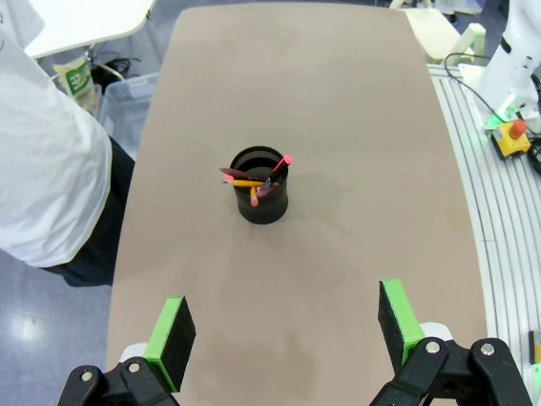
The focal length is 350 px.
Question: depth check: the pen holder located at column 260, row 186 vs the spot at column 529, row 286, which is farther
Answer in a sentence.
Answer: Looking at the pen holder located at column 260, row 186 and the spot at column 529, row 286, the one further back is the spot at column 529, row 286.

Question: What is the Euclidean distance between the spot at column 417, row 97 and the pen holder located at column 260, row 186? Reply in plain English.
Answer: Straight-line distance, the spot at column 417, row 97 to the pen holder located at column 260, row 186: 16.3 inches.

Question: Quick one: depth of the spot at column 169, row 183? Answer in a sentence.
Answer: The z-distance from the camera to the spot at column 169, row 183 is 23.4 inches.

Question: Calculate the distance from the spot at column 407, row 95 to the spot at column 205, row 307. Answer in a sentence.
Answer: A string stretched from the spot at column 407, row 95 to the spot at column 205, row 307 would measure 22.1 inches.

Question: What's the z-distance of the spot at column 33, row 245 from the camera? Answer in a sentence.
Answer: The depth of the spot at column 33, row 245 is 22.5 inches.

